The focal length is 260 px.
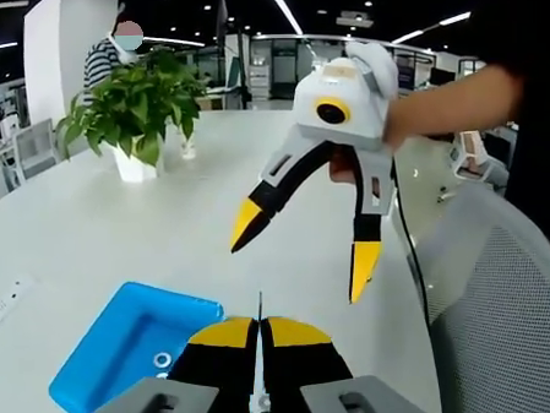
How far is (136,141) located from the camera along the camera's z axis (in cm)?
51.8

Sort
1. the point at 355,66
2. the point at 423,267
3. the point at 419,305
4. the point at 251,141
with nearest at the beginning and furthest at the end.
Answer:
the point at 355,66
the point at 419,305
the point at 423,267
the point at 251,141

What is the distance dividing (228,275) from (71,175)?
0.737 metres

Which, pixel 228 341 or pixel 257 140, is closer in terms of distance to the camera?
pixel 228 341

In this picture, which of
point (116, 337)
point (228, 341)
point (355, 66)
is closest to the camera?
point (228, 341)

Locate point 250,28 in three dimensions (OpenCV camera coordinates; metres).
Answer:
(-0.493, -4.056, 4.892)

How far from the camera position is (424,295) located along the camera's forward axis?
314mm

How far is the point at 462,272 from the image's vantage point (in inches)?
10.74

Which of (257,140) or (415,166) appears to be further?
(415,166)

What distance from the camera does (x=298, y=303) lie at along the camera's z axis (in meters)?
0.303

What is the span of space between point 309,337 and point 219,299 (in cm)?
24.2

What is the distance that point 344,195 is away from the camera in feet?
1.846

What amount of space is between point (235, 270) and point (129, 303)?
15.6cm

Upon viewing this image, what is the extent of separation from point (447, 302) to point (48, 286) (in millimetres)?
592

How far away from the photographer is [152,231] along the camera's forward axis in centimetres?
42.9

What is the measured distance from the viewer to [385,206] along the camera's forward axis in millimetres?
196

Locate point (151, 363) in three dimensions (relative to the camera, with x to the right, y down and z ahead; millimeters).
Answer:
(-126, 166, 211)

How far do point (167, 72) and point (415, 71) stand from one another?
628.8 centimetres

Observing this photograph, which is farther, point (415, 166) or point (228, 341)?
point (415, 166)

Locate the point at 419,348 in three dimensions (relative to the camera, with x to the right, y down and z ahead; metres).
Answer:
(0.168, 0.162, 0.230)

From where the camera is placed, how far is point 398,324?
0.870 ft

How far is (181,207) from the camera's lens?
1.661ft

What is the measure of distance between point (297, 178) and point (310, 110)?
0.065 metres
